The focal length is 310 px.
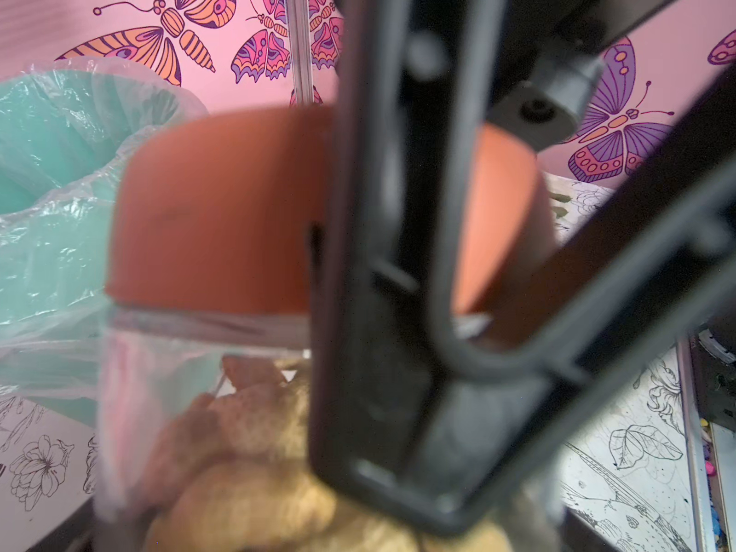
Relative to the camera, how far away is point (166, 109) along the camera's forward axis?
0.201m

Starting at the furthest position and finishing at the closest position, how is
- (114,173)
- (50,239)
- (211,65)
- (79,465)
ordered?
(211,65) → (79,465) → (114,173) → (50,239)

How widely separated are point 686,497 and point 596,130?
0.517 meters

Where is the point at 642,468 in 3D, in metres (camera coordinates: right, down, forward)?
(0.255, 0.170, 0.338)

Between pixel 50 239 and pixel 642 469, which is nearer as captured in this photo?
pixel 50 239

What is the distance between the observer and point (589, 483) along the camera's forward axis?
1.060ft

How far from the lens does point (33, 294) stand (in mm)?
118

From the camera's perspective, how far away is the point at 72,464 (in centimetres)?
27.8

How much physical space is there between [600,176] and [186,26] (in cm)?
77.1

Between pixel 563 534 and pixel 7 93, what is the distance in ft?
1.367

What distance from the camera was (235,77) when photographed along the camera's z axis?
1.861 feet

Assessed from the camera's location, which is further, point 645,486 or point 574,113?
point 645,486

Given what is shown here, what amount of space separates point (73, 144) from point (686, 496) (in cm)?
64.4

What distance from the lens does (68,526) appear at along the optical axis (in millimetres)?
55

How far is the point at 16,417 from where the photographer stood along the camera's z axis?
29.7 cm

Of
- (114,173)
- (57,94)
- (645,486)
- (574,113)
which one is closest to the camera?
(574,113)

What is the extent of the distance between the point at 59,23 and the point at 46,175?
21.2 centimetres

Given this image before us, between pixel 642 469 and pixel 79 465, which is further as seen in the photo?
pixel 642 469

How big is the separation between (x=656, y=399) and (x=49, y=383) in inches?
21.27

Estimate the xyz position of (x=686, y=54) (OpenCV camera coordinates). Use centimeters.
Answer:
(44.6, -29.5, 50.7)

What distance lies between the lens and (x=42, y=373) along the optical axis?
0.493 feet

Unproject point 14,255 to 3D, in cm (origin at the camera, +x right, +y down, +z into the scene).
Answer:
(-15.0, -0.8, 11.1)

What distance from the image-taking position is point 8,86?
21.5 cm
